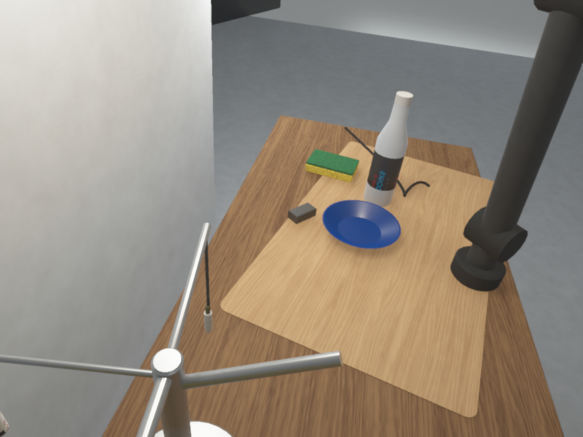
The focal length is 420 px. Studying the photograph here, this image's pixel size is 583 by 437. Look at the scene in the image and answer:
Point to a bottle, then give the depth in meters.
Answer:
[389,154], 0.806 meters

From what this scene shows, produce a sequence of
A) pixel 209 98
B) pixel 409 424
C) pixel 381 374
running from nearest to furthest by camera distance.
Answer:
pixel 409 424
pixel 381 374
pixel 209 98

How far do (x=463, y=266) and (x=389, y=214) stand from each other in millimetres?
178

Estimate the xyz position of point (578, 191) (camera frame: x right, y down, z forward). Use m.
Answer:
(1.609, -0.153, 2.358)

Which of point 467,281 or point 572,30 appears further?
point 467,281

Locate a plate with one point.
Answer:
[361,224]

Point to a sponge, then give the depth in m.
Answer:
(332,165), 0.949 m

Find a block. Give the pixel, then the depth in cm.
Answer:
(302, 213), 80.5 cm

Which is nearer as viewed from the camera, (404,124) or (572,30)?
(572,30)

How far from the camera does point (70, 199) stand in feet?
2.189

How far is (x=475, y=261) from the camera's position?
699 millimetres

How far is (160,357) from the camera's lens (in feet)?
0.979

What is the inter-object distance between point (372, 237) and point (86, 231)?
20.10 inches

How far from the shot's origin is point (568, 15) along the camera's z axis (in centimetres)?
43.7

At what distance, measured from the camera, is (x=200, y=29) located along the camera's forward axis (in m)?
1.042

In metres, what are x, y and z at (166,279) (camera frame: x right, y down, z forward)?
(-0.340, 0.165, 1.145)

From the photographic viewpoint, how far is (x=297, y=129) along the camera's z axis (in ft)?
3.750

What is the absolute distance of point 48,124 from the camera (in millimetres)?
587

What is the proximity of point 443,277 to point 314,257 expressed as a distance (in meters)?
0.225

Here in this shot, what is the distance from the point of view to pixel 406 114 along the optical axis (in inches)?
30.53

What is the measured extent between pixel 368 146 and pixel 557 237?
1.403 m
